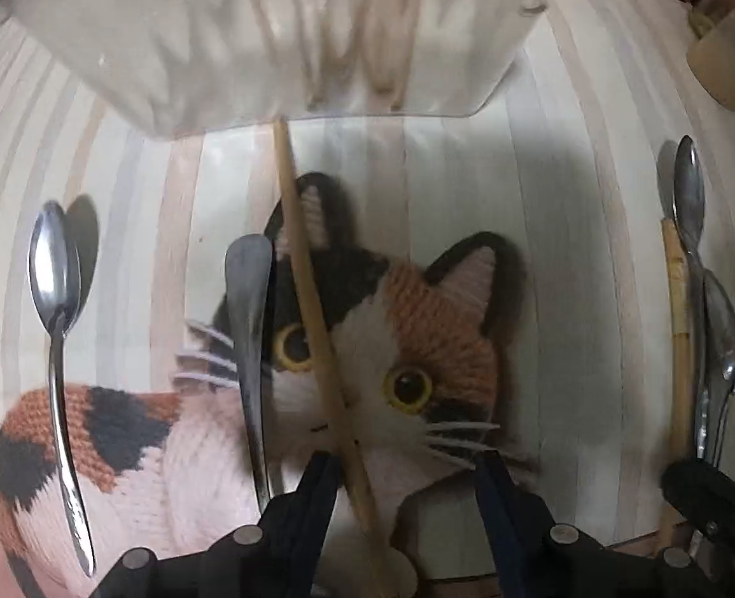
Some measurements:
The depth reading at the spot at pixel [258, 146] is 144 millimetres.
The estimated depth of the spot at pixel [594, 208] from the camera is 140 millimetres.
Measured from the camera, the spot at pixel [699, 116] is 154 millimetres away.
